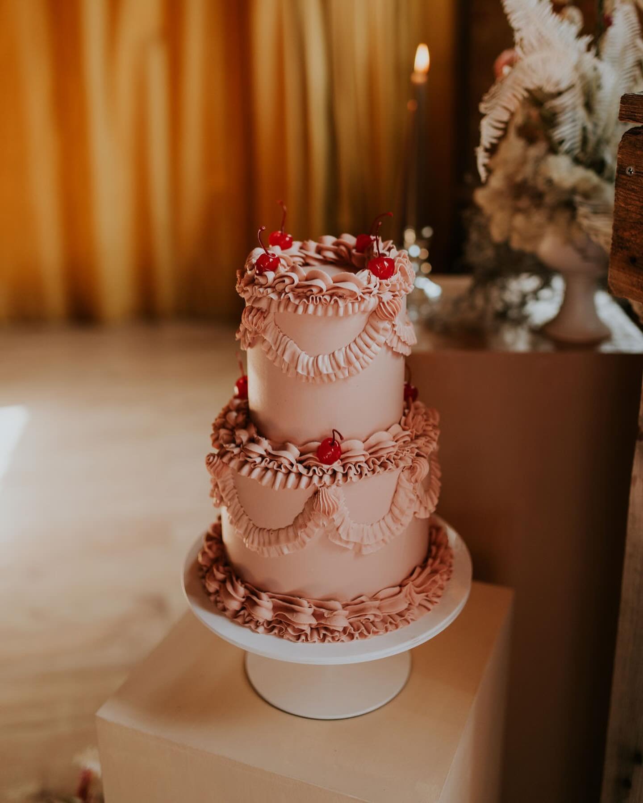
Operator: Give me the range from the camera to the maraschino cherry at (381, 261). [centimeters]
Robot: ~100.6 centimeters.
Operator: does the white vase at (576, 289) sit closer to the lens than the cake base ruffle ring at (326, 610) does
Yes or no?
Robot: No.
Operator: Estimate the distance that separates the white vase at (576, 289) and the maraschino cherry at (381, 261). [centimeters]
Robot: ~34.6 centimeters.
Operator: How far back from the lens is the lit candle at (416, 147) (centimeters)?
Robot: ~155.9 centimeters.
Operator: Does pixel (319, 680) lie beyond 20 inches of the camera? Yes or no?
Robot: Yes.
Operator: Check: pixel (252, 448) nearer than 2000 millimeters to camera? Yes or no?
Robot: Yes.
